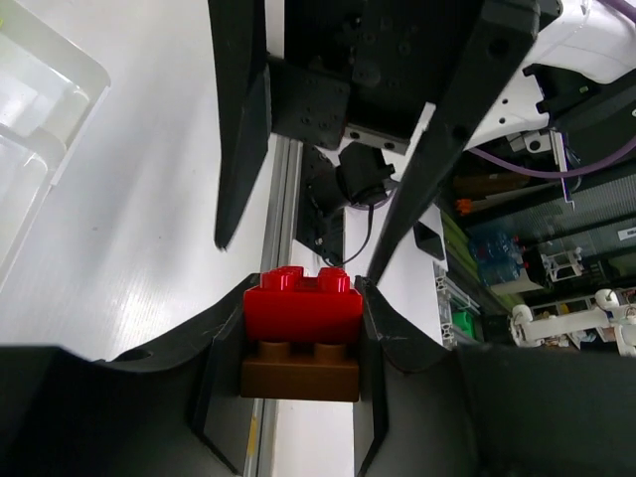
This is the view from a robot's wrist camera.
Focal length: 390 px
From the camera's viewpoint, the farther of point (461, 232) and the stacked block at (303, 309) is point (461, 232).
The range offset of point (446, 271) beyond point (412, 65) is 34.8 inches.
The distance between the lens and point (204, 370) is 3.0 inches.
Point (138, 393) lies at roughly 1.9 inches from the camera.
